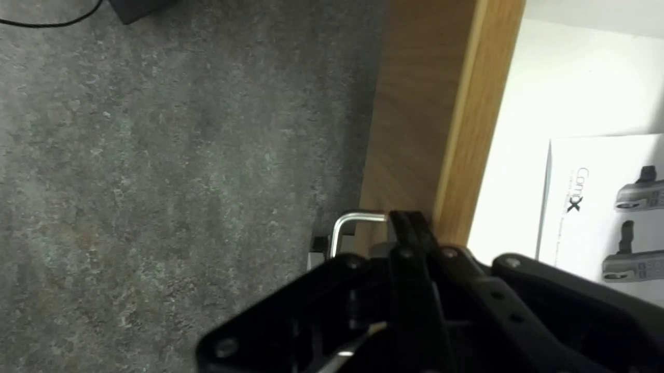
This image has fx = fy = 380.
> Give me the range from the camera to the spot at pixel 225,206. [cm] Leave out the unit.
104.6
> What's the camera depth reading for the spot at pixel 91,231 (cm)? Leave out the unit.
103.2
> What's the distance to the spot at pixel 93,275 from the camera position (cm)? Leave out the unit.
107.1
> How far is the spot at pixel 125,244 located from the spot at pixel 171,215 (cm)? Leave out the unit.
15.7
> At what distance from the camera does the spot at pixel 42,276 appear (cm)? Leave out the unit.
105.8
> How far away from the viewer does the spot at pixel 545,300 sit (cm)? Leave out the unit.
10.8
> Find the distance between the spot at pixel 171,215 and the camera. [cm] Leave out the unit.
103.9
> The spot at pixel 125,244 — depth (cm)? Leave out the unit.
105.2
